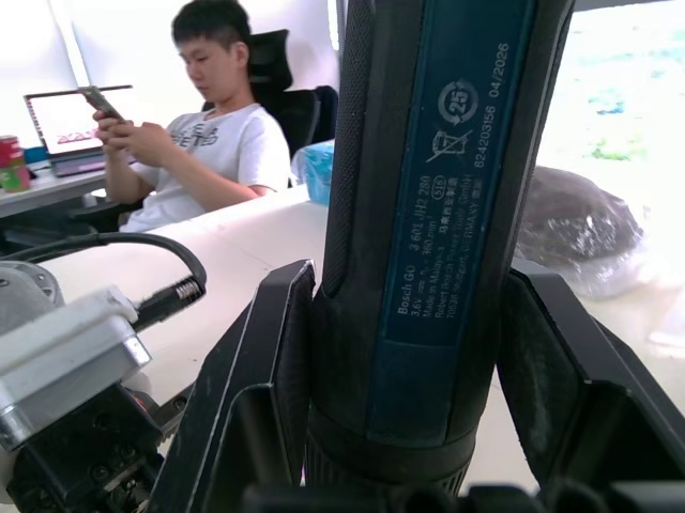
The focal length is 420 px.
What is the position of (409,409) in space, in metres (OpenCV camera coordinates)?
(0.012, 0.029, 0.077)

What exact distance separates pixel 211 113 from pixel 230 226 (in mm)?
561

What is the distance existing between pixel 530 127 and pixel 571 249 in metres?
0.380

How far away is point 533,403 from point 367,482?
0.037 metres

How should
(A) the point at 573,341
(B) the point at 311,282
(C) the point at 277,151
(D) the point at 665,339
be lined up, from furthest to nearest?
(C) the point at 277,151, (D) the point at 665,339, (B) the point at 311,282, (A) the point at 573,341

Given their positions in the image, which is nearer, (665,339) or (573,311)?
(573,311)

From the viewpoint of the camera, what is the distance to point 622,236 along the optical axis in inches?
14.86

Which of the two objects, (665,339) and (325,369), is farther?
(665,339)

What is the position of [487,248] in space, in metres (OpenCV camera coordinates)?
(0.023, -0.001, 0.066)

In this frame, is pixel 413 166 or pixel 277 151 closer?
pixel 413 166

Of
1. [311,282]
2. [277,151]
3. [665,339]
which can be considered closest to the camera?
[311,282]

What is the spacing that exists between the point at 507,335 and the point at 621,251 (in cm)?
37.9

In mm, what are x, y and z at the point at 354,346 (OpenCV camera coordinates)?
(2, 17, 74)

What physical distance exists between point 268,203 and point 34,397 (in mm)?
656

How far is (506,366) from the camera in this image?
0.251 feet

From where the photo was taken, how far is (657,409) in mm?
55

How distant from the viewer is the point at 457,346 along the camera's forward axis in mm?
72

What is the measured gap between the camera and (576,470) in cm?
6.1

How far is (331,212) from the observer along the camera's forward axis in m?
0.072

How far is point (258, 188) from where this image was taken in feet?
3.029

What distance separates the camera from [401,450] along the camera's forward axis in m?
0.080

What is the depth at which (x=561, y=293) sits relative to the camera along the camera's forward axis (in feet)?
0.231

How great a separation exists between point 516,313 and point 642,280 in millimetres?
408
